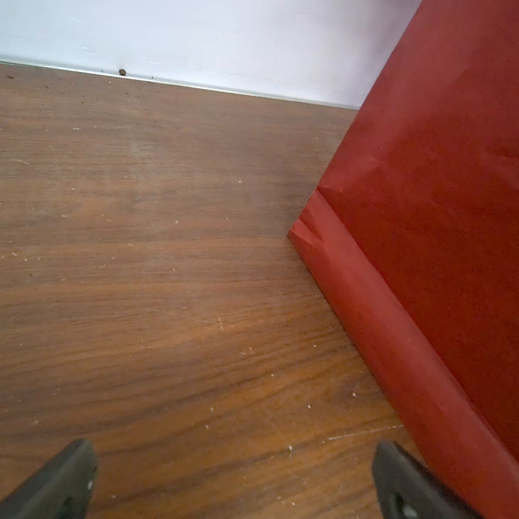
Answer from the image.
**what depth is the red paper located at [467, 233] at
Report lengths in centimeters. Leave out the unit.**
13.9

**In this wrist-cam shot, is the red paper located at [467, 233] right of the fingers? True or false?**
true

**The red paper located at [467, 233] - up or down from the tool axis in the wrist image?**
up

